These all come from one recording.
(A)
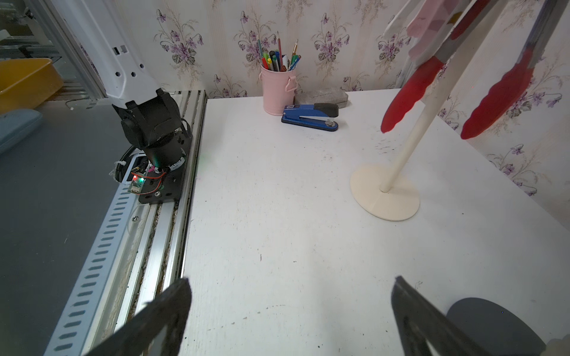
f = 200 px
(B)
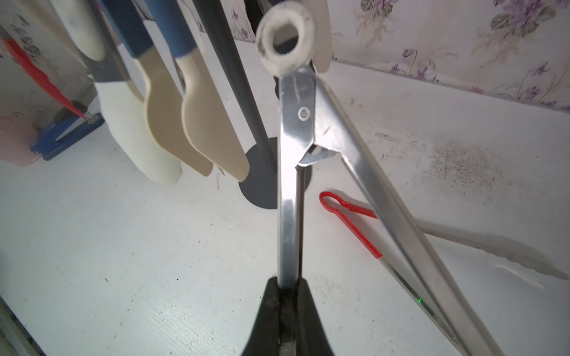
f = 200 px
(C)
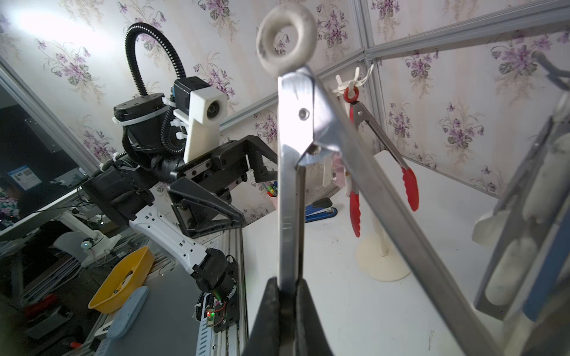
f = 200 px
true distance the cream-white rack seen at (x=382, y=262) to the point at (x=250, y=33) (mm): 742
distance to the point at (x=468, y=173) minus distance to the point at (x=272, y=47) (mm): 531
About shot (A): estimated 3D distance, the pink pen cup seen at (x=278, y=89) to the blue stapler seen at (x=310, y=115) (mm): 105
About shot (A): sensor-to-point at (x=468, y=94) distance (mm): 571
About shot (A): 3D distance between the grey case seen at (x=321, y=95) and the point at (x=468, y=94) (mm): 418
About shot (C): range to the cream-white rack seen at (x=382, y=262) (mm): 496
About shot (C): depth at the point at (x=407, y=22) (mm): 575
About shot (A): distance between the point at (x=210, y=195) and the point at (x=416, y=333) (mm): 376
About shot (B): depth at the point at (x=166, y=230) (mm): 363
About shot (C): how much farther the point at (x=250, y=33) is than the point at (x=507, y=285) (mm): 506
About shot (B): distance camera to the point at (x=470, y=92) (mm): 394
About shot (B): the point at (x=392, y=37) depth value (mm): 432
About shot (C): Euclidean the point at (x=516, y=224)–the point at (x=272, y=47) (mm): 188
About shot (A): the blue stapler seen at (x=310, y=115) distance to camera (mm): 533
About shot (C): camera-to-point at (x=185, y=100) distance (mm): 206
